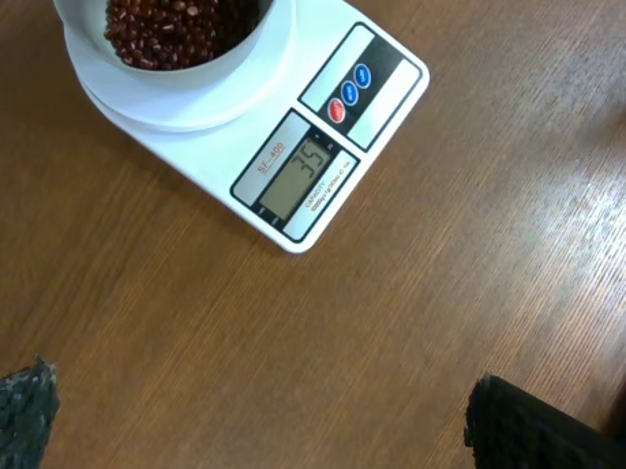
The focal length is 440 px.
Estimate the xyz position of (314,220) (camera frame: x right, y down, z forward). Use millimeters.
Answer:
(0, -9, 282)

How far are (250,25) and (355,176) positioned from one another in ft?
0.364

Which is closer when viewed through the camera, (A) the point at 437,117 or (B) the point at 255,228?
(B) the point at 255,228

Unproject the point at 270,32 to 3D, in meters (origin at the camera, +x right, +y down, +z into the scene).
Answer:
(-0.026, -0.123, 0.268)

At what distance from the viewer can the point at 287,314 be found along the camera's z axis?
11.36 inches

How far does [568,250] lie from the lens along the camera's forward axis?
1.023 feet

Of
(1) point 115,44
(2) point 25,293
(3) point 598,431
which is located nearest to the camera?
(1) point 115,44

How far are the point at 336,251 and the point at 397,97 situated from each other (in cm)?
10.8

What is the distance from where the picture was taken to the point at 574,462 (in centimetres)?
7.1

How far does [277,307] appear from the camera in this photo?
28.8cm

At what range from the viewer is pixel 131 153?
292 mm

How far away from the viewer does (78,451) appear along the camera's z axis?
0.870ft

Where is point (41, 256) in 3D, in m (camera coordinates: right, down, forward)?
(-0.181, 0.015, 0.278)

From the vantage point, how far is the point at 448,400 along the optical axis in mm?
292

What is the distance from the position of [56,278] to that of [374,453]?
0.773ft

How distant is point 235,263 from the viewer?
0.949 feet

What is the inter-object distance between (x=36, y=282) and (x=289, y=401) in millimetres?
184

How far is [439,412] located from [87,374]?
0.749 ft

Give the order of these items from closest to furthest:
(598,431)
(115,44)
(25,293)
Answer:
(115,44), (25,293), (598,431)

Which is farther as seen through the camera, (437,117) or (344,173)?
(437,117)

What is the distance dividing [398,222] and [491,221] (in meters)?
0.063

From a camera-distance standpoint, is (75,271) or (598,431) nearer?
(75,271)

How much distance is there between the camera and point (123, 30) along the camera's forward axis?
253 mm
